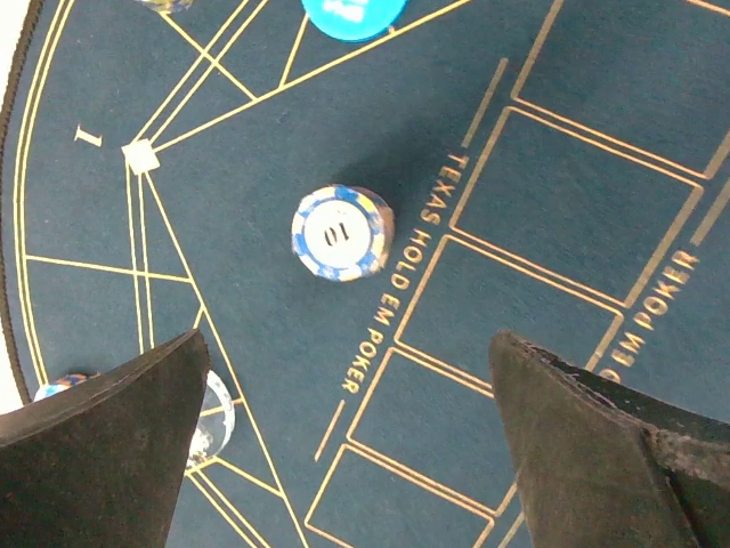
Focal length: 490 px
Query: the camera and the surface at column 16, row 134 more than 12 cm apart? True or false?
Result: true
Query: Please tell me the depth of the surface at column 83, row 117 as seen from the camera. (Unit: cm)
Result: about 25.9 cm
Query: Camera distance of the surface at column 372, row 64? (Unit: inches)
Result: about 9.0 in
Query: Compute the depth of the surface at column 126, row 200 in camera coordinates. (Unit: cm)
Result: about 26.4 cm
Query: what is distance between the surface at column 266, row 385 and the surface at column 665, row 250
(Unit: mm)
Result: about 206 mm
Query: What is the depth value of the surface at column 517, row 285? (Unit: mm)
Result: about 235 mm
